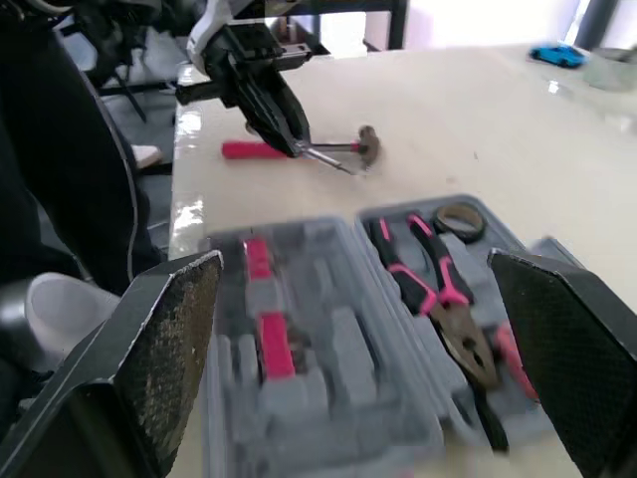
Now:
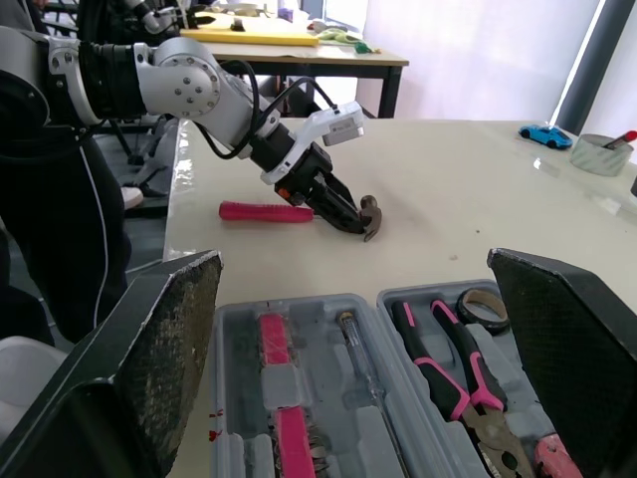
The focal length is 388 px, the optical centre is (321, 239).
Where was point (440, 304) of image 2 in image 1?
[416, 219]
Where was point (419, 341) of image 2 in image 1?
[393, 251]
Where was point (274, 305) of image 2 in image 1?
[257, 230]
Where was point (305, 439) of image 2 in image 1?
[284, 337]
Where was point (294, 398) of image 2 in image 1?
[275, 305]
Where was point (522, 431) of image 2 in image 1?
[483, 320]
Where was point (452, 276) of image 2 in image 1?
[435, 195]
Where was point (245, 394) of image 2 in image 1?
[232, 306]
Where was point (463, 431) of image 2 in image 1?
[428, 323]
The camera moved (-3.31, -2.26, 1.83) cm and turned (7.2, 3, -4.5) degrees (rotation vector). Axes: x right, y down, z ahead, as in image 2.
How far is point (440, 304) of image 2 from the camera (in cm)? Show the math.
In image 1: (416, 219)
Lens distortion: small
Without the rotation = (416, 219) rotated by (-7.2, -3, 4.5) degrees = (394, 274)
Shift in x = 394 - 440 = -46 px
Pixels from centre = 394 - 321 = 73 px
Depth = (focal length * move right - pixels from centre * move ahead) / shift = (388 * (-3.31) - 73 * 1.83) / (-46) = (-1284.28 - 133.59) / (-46) = -1417.87 / (-46) = 30.8 cm
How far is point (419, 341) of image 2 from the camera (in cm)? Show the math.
In image 1: (393, 251)
Lens distortion: small
Without the rotation = (393, 251) rotated by (-7.2, -3, 4.5) degrees = (370, 305)
Shift in x = 370 - 419 = -49 px
Pixels from centre = 370 - 321 = 49 px
Depth = (focal length * move right - pixels from centre * move ahead) / shift = (388 * (-3.31) - 49 * 1.83) / (-49) = (-1284.28 - 89.67) / (-49) = -1373.95 / (-49) = 28.0 cm
